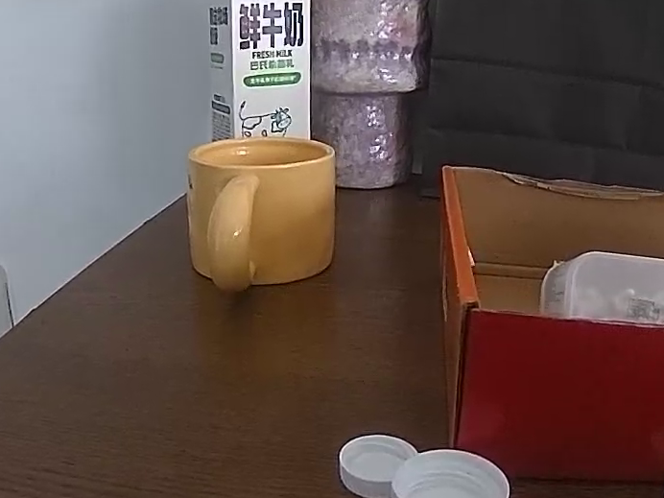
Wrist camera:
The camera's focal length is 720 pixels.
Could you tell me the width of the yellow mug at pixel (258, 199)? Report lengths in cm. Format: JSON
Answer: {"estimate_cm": 9.0}
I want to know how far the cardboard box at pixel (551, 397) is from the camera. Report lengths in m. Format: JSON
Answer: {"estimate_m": 0.251}
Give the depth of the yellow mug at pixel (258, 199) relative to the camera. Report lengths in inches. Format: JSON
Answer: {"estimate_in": 15.9}
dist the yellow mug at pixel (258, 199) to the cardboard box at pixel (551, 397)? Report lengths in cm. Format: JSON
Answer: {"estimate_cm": 22.8}
